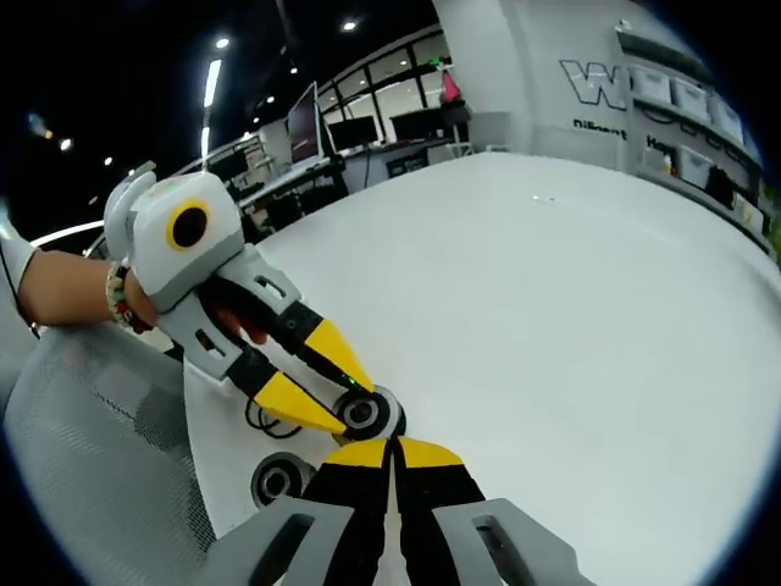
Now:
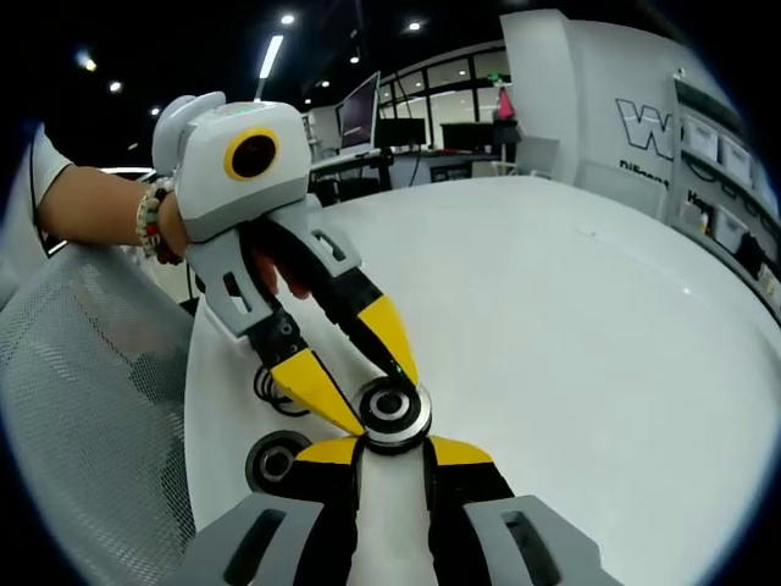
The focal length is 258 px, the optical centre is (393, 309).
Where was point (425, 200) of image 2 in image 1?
[379, 201]
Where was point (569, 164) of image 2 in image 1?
[522, 133]
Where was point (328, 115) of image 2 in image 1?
[278, 130]
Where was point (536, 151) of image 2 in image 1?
[488, 127]
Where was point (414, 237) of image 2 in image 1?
[372, 242]
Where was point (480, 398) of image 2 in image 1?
[448, 391]
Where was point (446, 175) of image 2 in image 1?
[403, 167]
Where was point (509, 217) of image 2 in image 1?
[464, 202]
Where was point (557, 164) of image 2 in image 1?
[510, 135]
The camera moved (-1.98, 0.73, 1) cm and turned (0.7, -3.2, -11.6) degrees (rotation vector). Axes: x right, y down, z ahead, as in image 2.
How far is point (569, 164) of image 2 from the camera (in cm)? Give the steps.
Same point in image 1: (522, 133)
Lens distortion: too large to triangulate
Depth ≈ 155.7 cm
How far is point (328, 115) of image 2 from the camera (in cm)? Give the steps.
Same point in image 1: (278, 130)
Lens distortion: too large to triangulate
Depth ≈ 397.1 cm
